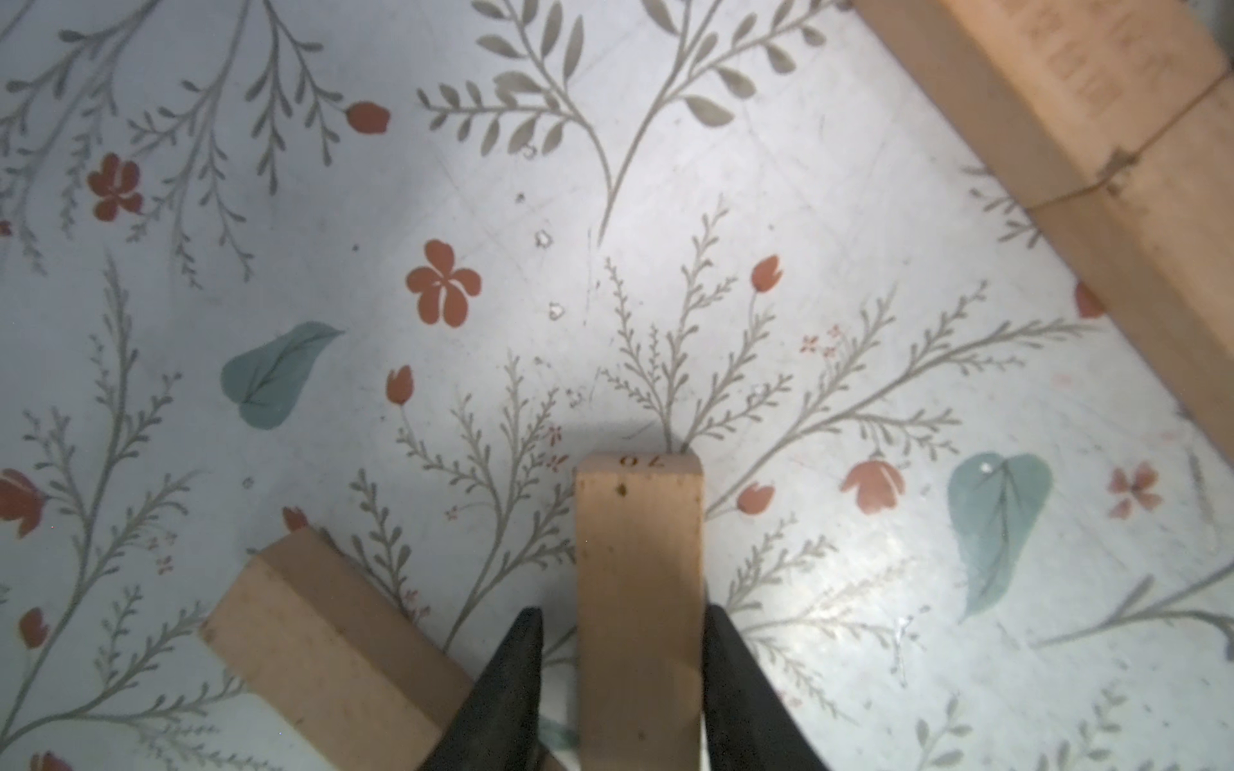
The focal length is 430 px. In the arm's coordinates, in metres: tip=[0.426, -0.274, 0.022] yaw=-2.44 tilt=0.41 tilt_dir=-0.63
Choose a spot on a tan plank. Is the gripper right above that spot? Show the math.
Tan plank: at (639, 602)
Spot straight below the gripper: (617, 628)
Error right in the image ≈ 0.005 m
Error up in the image ≈ 0.013 m
Image right, in the arm's axes = (cos(yaw), sin(yaw)) = (cos(-2.44), sin(-2.44)) = (-0.764, -0.645)
Image up, in the arm's axes = (-sin(yaw), cos(yaw)) = (0.645, -0.764)
Move = error right · image right + error up · image up = 0.005 · (-0.764, -0.645) + 0.013 · (0.645, -0.764) = (0.005, -0.013) m
New position = tip + move = (0.426, -0.274) + (0.005, -0.013) = (0.431, -0.287) m
Distance to move = √(0.005² + (-0.013)²) = 0.014 m
Lined up (within 0.02 m)? 0.014 < 0.02, so yes
